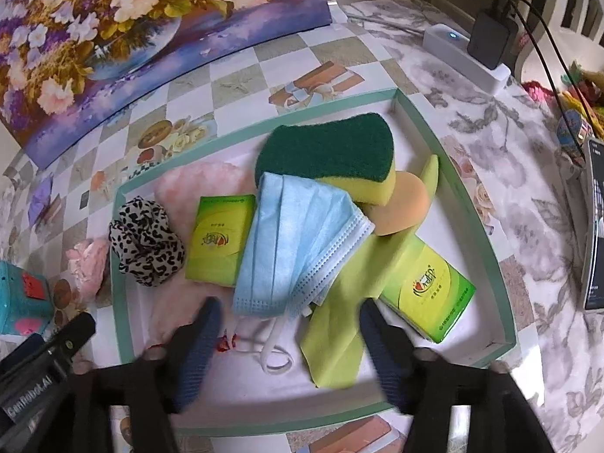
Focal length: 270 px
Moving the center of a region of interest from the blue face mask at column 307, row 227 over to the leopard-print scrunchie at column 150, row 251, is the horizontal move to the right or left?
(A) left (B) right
A

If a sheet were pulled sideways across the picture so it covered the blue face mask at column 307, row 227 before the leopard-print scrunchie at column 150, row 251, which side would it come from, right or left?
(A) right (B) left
A

